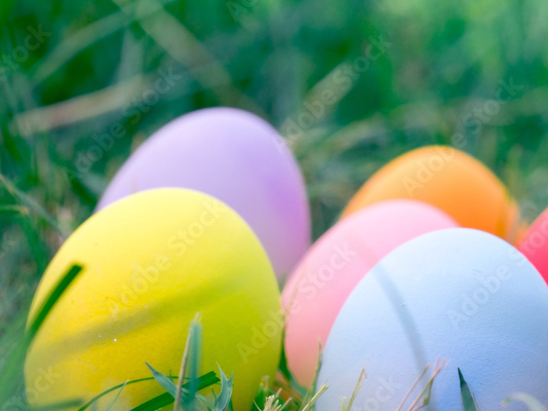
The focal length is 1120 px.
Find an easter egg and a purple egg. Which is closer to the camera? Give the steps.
Easter egg: pixel (152, 307), depth ≈ 20.6 cm
Purple egg: pixel (227, 176), depth ≈ 26.1 cm
Depths: 20.6 < 26.1
Closer to the camera: easter egg
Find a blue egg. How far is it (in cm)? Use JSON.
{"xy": [439, 343], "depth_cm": 20.4}
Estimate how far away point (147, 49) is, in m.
0.347
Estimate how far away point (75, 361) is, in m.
0.206
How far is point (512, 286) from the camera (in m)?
0.207
